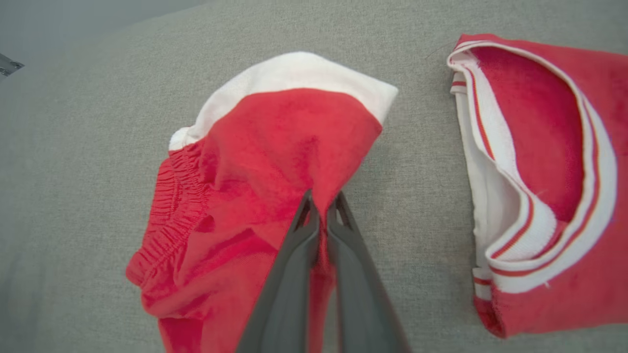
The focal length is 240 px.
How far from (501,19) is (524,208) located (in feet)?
0.578

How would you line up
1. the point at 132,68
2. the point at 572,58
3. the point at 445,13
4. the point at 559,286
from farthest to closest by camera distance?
the point at 132,68
the point at 445,13
the point at 572,58
the point at 559,286

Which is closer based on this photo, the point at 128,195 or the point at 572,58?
the point at 572,58

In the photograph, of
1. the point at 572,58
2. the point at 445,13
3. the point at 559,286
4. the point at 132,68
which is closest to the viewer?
the point at 559,286

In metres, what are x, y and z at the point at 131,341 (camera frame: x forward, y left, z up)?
(0.184, 0.144, -0.132)

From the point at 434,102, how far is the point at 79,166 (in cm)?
35.5

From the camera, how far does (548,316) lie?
4.50 inches

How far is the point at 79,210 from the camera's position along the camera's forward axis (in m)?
0.233

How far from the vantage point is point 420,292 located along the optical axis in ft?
0.486

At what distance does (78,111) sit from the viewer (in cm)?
28.6

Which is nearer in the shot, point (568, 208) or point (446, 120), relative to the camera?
point (568, 208)

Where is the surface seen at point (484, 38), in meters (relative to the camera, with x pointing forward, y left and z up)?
(0.160, -0.117, 0.094)

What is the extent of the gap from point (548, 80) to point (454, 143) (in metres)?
0.068

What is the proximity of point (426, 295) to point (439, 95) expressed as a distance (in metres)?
0.142

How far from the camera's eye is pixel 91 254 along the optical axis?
0.215 m

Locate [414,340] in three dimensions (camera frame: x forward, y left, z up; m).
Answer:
(0.141, -0.061, -0.099)

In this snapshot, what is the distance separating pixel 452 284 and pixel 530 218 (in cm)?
6.0

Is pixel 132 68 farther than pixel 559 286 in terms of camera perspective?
Yes

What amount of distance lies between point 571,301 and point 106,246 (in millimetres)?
332

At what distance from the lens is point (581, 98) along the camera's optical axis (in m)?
0.132

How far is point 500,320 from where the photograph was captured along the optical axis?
0.375ft

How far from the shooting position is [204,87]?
0.239 meters

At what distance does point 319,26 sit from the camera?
0.234 m
